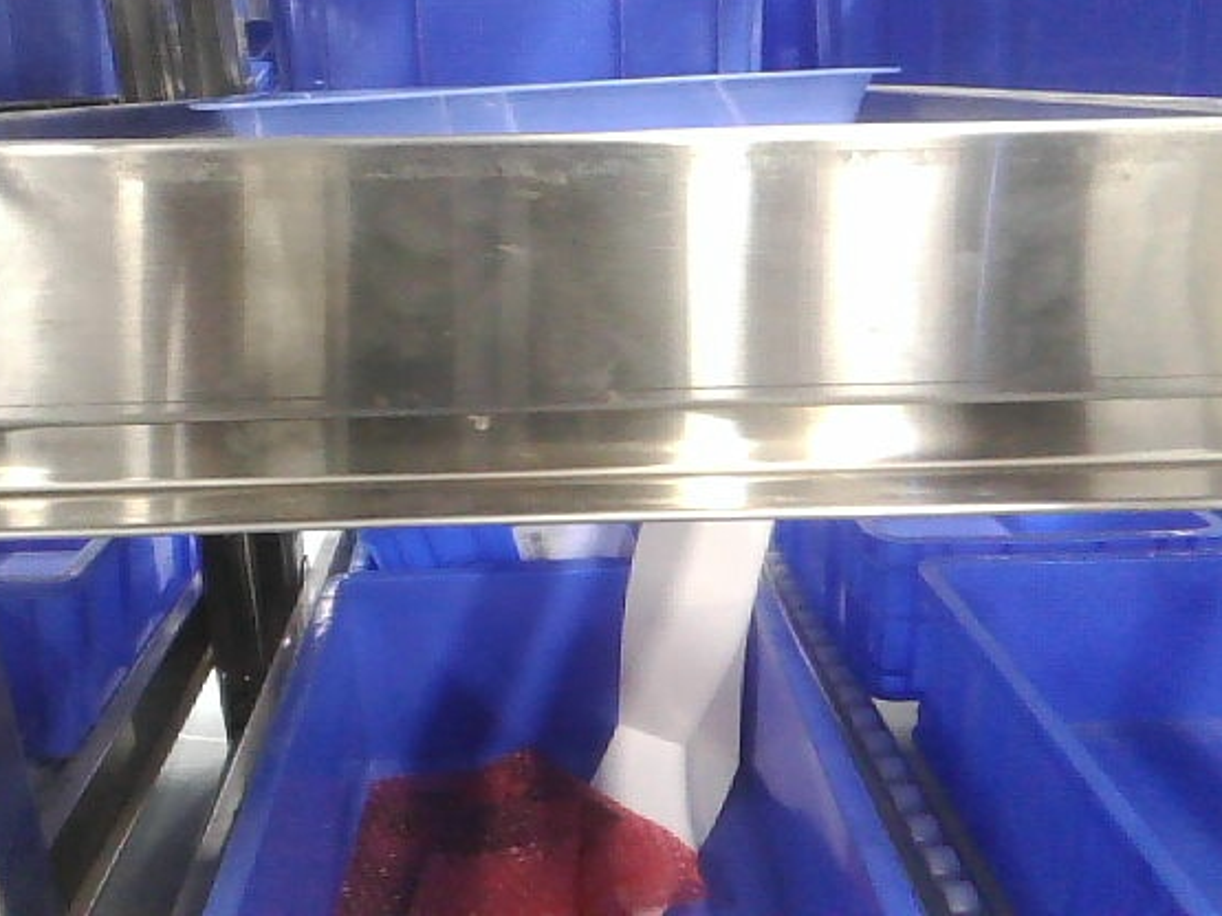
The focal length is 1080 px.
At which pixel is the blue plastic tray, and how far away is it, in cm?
(795, 93), 50.0 cm
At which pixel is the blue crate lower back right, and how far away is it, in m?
(870, 569), 0.993 m
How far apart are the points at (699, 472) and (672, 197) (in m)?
0.09
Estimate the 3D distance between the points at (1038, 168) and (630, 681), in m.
0.70
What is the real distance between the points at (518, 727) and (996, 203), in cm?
74.3
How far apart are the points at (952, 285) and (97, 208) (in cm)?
20.8
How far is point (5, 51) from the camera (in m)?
0.85
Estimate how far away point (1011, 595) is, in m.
0.92
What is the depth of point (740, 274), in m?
0.26
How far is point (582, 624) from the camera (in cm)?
89.2
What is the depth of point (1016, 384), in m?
0.27
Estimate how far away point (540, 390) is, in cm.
27.2
